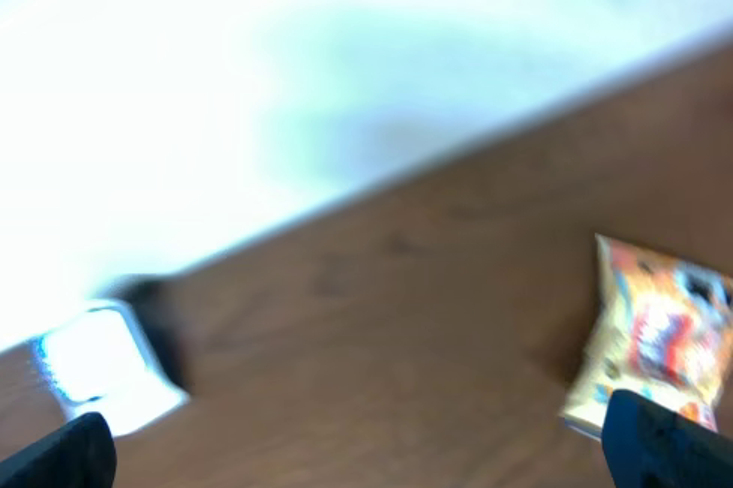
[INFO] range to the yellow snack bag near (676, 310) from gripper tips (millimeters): 439
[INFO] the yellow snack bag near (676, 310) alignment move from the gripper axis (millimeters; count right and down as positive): 289, 140
